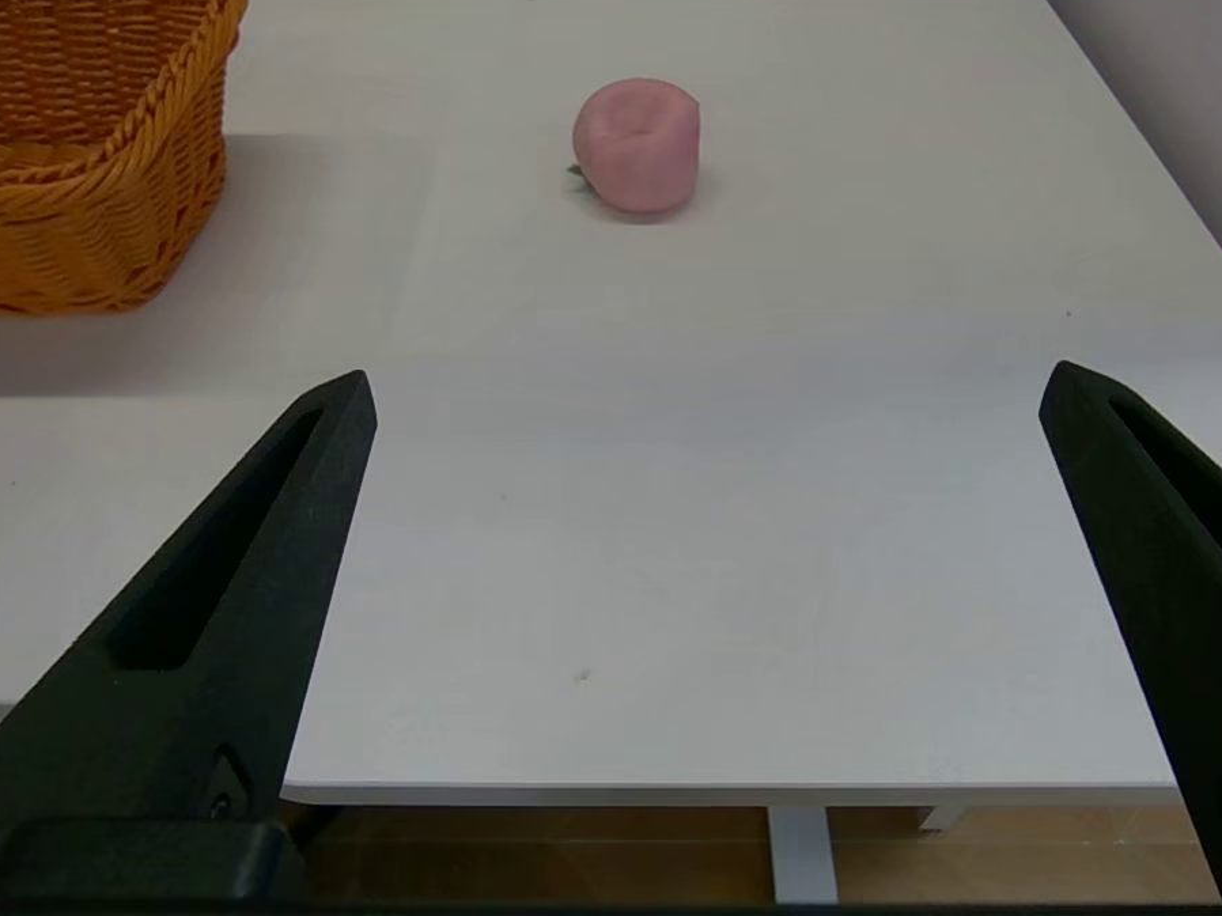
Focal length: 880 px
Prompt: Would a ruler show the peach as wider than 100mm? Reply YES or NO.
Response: NO

